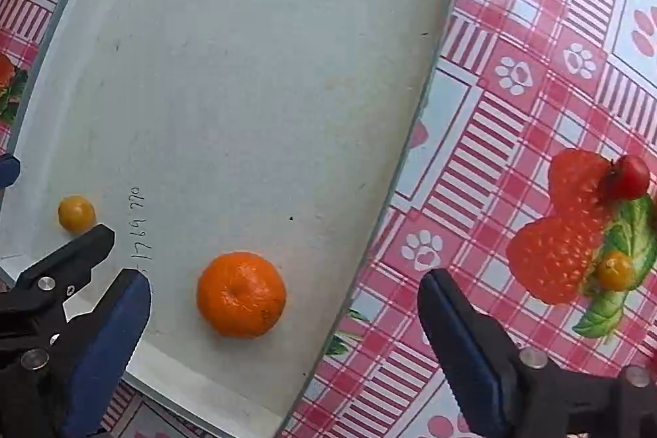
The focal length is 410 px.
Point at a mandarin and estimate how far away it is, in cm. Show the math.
Position in the image: (242, 294)
Endpoints: (197, 295), (287, 295)
Apparent span = 287 - 197 = 90 px
Actual span ≈ 4.4 cm
Distance from the camera = focal length * actual span / apparent span = 410 * 4.4 / 90 = 20.0 cm
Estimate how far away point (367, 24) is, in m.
0.20
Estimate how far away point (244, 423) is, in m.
0.19
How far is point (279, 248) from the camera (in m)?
0.20
